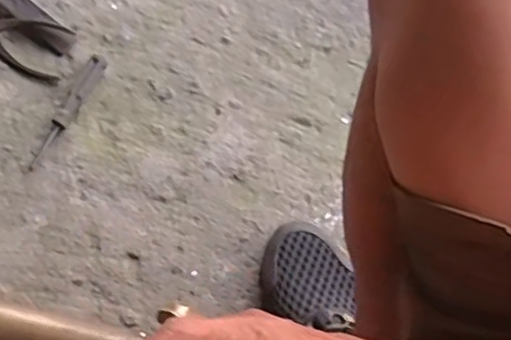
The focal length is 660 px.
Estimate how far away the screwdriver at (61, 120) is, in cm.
73.0
